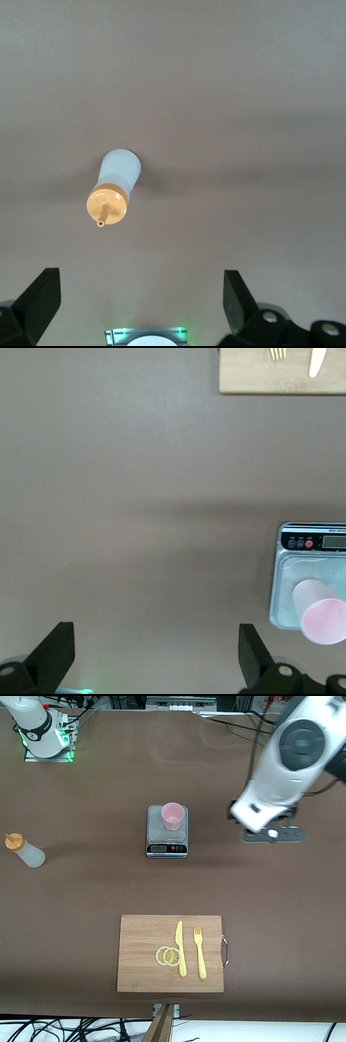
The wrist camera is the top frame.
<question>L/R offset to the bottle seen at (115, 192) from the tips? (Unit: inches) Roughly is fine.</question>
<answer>left 2 in</answer>
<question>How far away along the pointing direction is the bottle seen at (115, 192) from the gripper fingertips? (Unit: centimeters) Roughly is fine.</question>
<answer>20 cm</answer>
